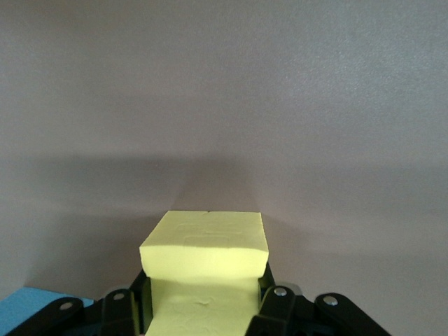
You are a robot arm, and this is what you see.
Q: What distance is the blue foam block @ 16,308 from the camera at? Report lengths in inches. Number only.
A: 7.3
